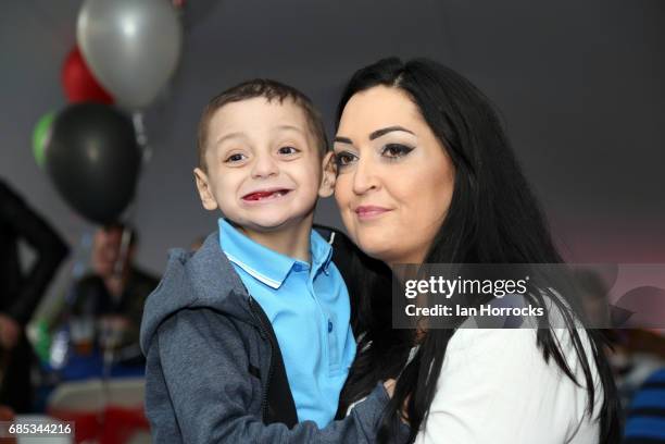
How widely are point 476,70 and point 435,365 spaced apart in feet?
8.94

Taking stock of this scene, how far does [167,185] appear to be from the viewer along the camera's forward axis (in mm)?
4094

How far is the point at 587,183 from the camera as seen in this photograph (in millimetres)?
3674

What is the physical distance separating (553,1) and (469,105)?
278 centimetres

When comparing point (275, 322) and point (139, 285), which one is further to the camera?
point (139, 285)

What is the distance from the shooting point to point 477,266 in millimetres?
1105

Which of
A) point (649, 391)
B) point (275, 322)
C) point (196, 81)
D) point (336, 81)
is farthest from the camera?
point (196, 81)

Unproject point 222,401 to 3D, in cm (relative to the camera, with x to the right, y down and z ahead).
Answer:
(-14, 22, 98)

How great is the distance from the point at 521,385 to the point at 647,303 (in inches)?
29.9

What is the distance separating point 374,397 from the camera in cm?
100

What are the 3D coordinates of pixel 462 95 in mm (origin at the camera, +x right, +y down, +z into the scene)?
(186, -181, 1127)

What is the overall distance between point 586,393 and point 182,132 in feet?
10.6

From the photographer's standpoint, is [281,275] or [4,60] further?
[4,60]

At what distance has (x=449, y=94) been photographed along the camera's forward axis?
1.12 m

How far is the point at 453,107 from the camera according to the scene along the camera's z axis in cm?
112

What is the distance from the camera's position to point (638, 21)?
389 centimetres

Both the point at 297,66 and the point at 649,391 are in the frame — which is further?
the point at 297,66

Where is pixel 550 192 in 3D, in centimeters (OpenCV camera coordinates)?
(100, -14, 362)

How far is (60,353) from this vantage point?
349 cm

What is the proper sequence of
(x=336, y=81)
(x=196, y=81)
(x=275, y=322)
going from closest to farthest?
(x=275, y=322) < (x=336, y=81) < (x=196, y=81)

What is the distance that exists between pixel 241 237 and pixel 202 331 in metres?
0.19

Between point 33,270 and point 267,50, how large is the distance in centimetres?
141

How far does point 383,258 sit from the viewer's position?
3.87ft
